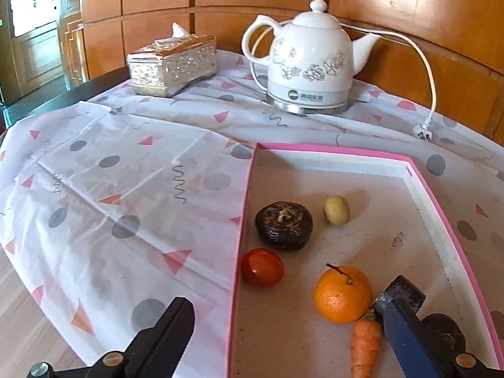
After spinning the image a half circle, would the gold tissue box located at (166,66) lie left or right of centre?
1) right 2) left
1
With focus locked on the dark round fruit located at (284,224), does the white kettle sit in front of the focus or behind the focus?
1) in front of the focus 2) behind the focus
2
